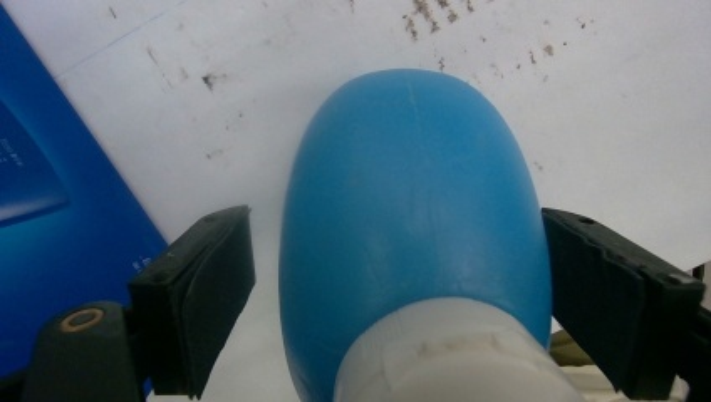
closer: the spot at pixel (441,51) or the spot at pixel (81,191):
the spot at pixel (81,191)
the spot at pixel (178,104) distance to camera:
20.7 cm
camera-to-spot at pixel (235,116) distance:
21.0 cm
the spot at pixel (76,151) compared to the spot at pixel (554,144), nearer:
the spot at pixel (76,151)
